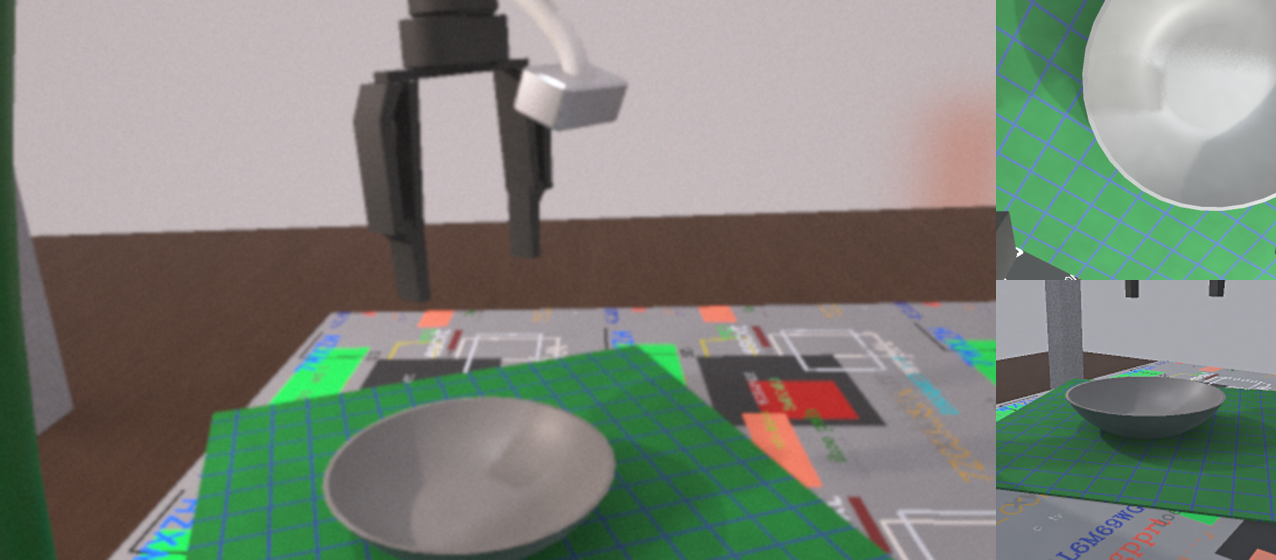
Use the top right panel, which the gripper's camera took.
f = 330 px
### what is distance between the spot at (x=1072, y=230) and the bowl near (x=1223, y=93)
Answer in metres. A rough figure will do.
0.17 m

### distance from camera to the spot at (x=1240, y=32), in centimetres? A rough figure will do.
22 cm

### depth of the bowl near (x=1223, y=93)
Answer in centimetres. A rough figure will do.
24 cm

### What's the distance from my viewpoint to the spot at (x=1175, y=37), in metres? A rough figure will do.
0.22 m

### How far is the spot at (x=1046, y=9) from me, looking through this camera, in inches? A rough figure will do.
9 in

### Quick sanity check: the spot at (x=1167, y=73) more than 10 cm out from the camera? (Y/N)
Y

